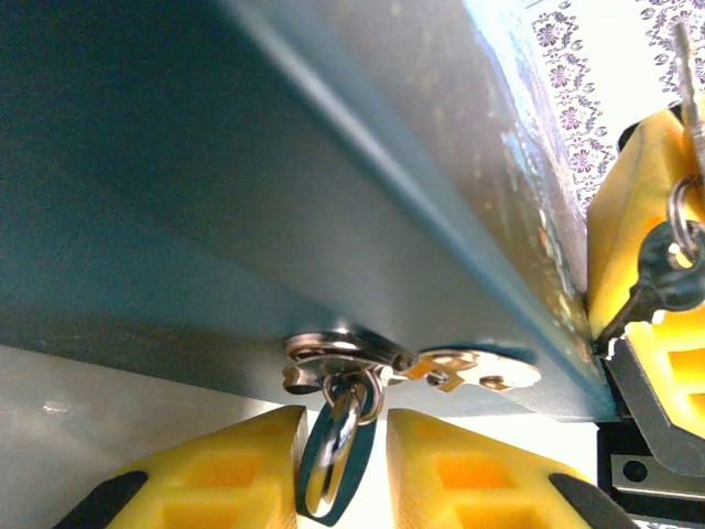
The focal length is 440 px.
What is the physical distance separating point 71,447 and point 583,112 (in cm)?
64.4

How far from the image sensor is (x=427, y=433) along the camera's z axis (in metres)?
0.077

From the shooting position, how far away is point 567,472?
6.4 cm

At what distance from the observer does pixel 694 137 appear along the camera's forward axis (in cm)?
6.3

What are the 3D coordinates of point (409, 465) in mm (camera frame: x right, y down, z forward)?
(10, 31, 67)

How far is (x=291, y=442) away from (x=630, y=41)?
2.165 feet

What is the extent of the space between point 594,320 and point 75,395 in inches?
3.78

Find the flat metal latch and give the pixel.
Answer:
(469,370)

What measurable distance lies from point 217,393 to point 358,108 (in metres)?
0.085

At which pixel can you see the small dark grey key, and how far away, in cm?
(660,268), 7.0 cm

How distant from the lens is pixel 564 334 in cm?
6.3

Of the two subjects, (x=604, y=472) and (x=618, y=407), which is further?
(x=604, y=472)

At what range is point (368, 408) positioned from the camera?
69mm

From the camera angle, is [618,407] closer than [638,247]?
No

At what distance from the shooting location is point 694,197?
0.065m

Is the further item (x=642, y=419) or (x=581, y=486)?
(x=642, y=419)

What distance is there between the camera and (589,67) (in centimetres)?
55.3

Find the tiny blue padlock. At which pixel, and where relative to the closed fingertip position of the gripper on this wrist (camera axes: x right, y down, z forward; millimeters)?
[332,472], offset (-3, -1, -24)

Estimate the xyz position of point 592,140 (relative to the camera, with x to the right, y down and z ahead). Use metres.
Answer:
(0.317, -0.164, 0.550)

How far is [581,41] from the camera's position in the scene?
1.831 feet
